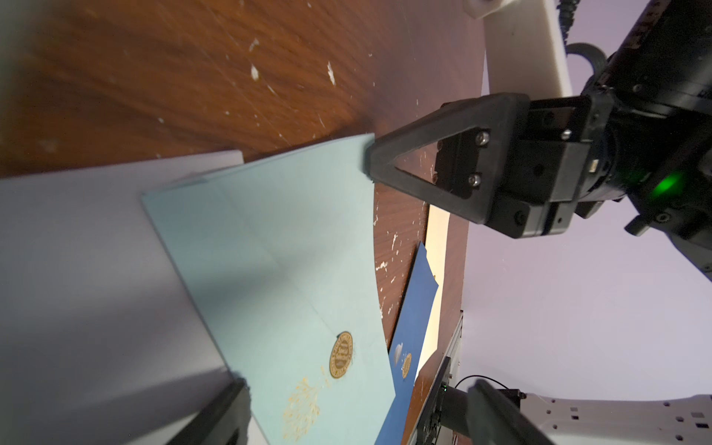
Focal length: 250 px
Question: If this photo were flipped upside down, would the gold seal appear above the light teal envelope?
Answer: yes

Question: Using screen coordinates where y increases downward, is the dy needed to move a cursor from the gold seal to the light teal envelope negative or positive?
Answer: negative

